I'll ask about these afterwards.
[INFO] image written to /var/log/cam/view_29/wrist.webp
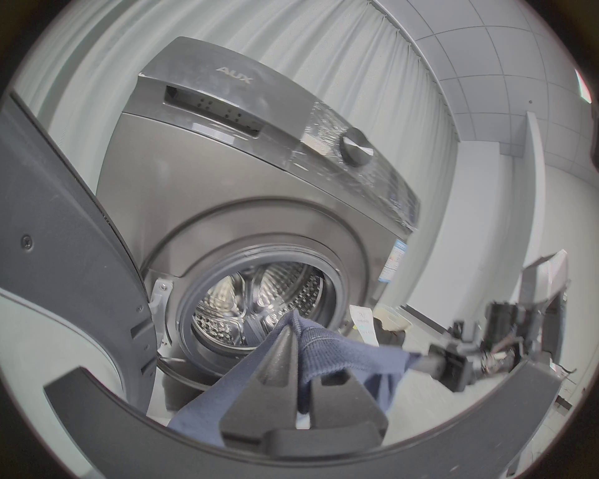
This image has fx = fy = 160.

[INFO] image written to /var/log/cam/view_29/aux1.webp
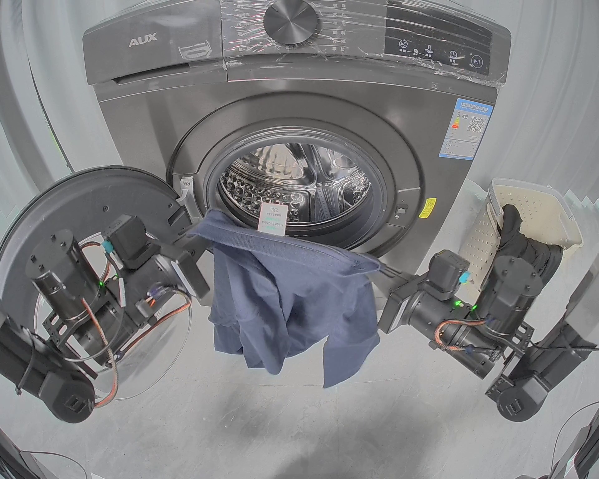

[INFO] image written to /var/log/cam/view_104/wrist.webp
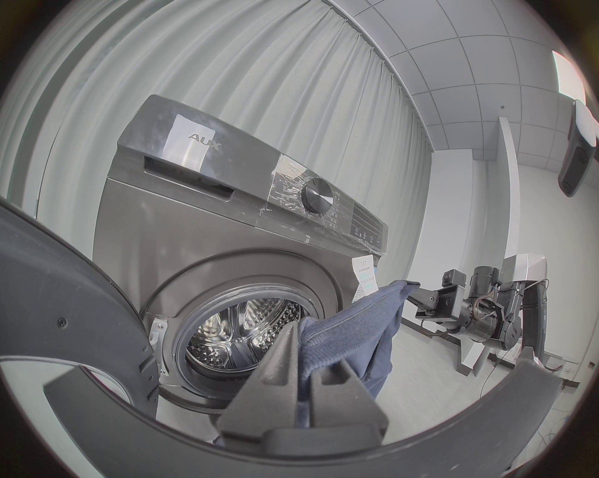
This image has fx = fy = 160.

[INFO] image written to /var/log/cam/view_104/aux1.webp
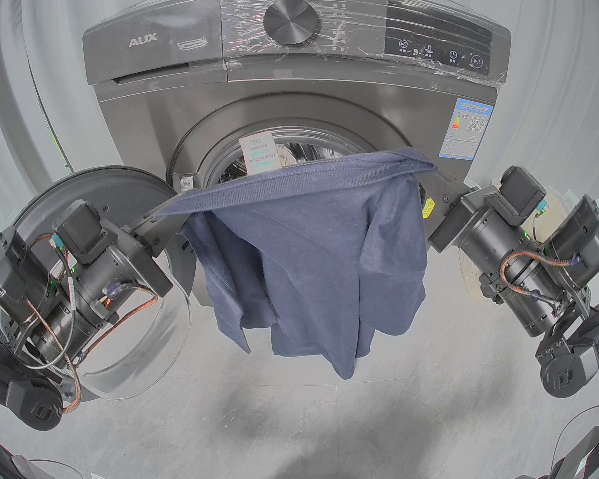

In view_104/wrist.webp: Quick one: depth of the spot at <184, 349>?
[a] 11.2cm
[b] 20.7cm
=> b
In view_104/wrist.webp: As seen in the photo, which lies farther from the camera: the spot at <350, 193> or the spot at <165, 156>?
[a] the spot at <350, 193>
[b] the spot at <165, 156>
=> a
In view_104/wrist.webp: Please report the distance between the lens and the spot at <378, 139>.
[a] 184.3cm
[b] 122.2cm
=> b
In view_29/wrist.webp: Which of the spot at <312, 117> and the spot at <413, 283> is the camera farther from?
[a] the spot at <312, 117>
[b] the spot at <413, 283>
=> b
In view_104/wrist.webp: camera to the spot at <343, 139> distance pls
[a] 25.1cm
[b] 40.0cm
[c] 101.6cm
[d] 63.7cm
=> c
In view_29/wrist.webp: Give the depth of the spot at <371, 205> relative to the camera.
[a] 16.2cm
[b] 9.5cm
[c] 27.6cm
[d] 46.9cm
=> c
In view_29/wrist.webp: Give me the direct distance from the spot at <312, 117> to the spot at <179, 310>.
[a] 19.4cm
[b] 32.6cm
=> b
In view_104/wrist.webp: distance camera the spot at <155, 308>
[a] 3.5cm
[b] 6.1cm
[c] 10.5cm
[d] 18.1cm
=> d
